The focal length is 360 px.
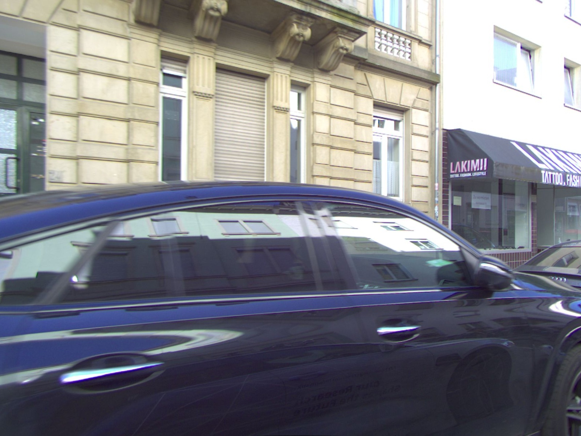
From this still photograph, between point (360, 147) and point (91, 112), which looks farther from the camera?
point (360, 147)

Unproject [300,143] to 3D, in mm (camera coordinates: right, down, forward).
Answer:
(199, -1378, 6934)

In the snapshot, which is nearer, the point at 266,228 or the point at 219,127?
the point at 266,228

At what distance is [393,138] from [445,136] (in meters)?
1.29

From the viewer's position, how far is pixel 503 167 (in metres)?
7.90

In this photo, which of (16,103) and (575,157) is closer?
(16,103)

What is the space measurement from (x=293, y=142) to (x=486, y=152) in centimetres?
433

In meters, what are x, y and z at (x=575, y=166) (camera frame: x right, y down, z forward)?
(7.96, -1.38, 9.82)

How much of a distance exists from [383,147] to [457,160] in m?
1.92

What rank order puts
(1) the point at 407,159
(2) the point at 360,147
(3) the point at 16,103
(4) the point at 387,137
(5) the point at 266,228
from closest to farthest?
(5) the point at 266,228, (3) the point at 16,103, (2) the point at 360,147, (1) the point at 407,159, (4) the point at 387,137

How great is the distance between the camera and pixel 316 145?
6.74 meters

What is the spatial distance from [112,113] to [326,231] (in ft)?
15.5

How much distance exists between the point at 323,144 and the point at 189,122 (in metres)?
2.49

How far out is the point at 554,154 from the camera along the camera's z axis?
9.91 m

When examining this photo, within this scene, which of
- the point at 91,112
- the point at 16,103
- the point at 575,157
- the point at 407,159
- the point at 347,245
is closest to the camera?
the point at 347,245

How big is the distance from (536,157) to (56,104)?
1036 centimetres

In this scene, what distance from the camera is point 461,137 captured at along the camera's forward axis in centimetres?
831

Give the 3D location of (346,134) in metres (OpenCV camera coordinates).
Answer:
(1.12, -1.59, 7.13)

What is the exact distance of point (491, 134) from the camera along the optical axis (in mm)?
9060

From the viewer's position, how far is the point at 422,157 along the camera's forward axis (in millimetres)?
8301

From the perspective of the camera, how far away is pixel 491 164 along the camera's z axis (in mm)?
7699

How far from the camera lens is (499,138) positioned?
353 inches

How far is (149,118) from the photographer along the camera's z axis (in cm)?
535
